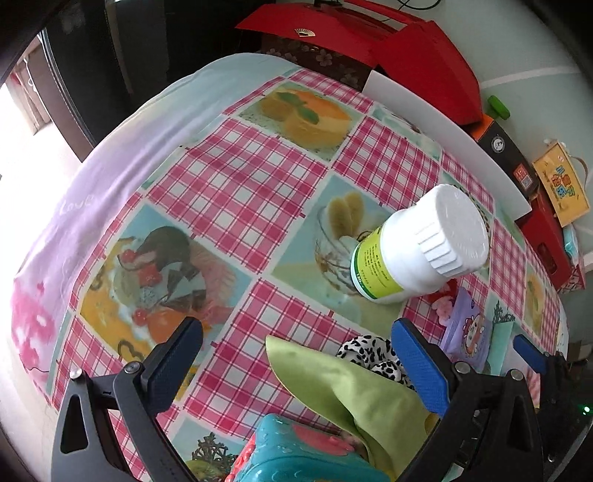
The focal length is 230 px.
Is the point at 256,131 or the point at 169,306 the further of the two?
the point at 256,131

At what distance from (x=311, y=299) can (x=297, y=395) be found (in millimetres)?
73

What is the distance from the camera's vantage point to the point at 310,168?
0.684 ft

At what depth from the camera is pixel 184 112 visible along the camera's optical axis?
20.3 centimetres

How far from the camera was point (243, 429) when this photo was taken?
0.438ft

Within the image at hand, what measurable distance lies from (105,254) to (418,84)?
18.59 inches

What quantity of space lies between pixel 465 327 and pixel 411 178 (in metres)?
0.175

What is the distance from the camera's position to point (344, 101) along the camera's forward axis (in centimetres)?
25.5

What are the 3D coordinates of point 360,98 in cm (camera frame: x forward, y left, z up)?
(26.5, -9.5, 22.9)

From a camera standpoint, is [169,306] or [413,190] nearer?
[169,306]

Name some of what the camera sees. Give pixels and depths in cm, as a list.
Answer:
- green cloth (344, 386): 12.6 cm

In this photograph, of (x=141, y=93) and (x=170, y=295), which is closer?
(x=170, y=295)

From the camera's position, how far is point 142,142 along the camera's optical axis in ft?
0.597

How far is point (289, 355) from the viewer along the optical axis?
5.68 inches

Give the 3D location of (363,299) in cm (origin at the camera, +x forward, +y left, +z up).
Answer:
(18.1, -5.7, -3.7)

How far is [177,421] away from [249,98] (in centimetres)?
33.7

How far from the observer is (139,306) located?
14.0cm

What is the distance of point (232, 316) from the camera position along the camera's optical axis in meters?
0.159
